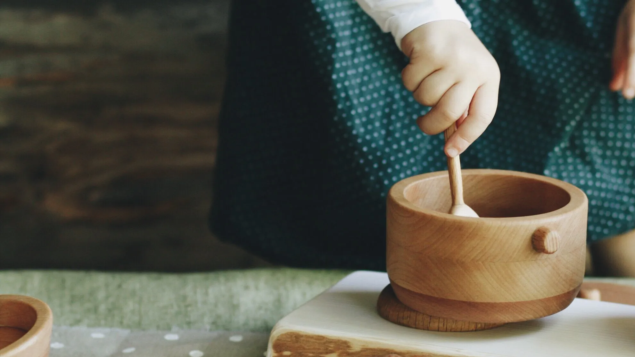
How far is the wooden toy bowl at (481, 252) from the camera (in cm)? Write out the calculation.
Opposite edges: (386, 246), (585, 246)
Physical size ≈ 10.0 cm
Size in the image = 585 - 386 = 199 px
Focal length ≈ 1810 px
Distance = focal length * physical size / size in the image = 1810 * 10.0 / 199 = 91.0 cm
